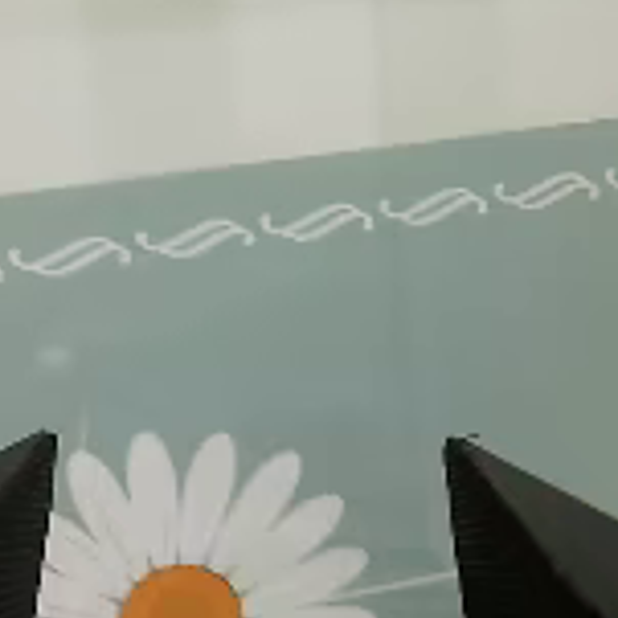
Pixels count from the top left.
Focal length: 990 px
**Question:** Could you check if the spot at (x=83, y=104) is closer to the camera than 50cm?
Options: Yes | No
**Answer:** Yes

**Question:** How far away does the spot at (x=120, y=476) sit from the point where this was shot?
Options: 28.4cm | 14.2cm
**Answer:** 28.4cm

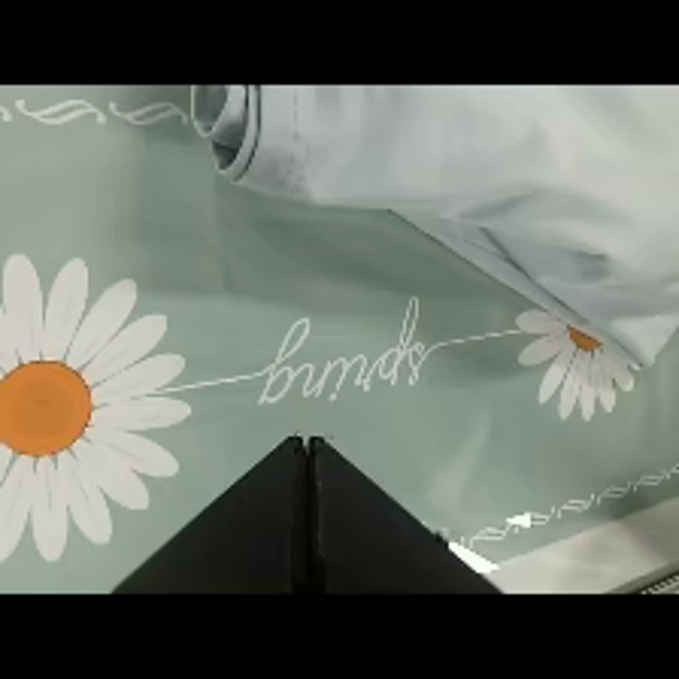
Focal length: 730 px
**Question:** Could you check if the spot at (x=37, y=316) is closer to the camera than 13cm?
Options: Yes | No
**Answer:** No

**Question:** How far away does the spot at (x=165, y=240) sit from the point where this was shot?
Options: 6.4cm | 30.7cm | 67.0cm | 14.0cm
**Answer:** 30.7cm

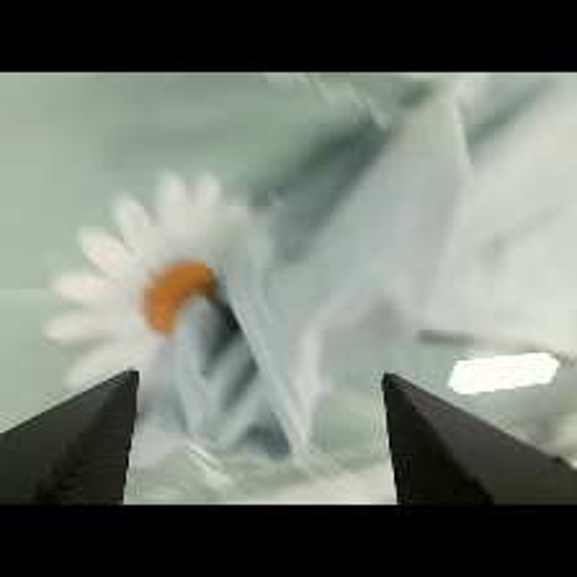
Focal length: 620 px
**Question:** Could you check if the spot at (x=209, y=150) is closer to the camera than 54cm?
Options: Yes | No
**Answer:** Yes

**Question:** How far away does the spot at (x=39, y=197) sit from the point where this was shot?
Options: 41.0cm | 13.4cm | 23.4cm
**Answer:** 23.4cm

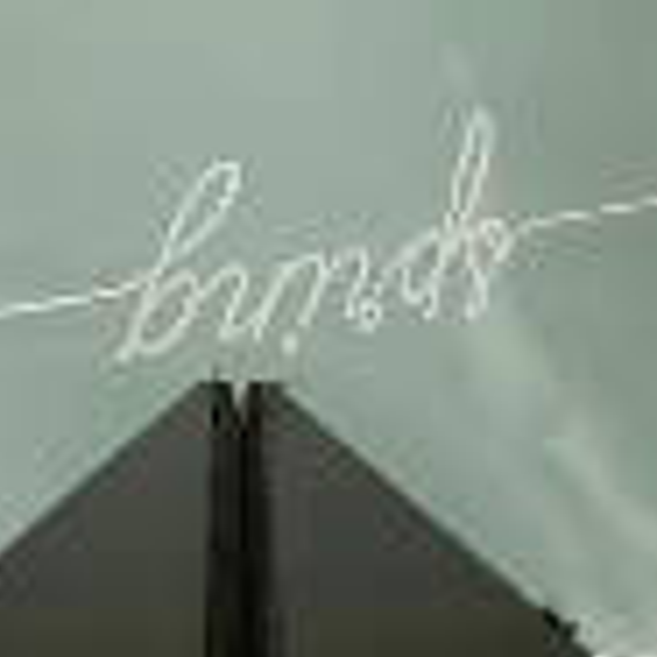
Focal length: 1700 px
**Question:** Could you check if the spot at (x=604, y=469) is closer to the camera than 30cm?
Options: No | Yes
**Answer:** No

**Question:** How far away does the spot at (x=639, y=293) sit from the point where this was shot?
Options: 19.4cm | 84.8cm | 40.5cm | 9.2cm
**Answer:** 40.5cm

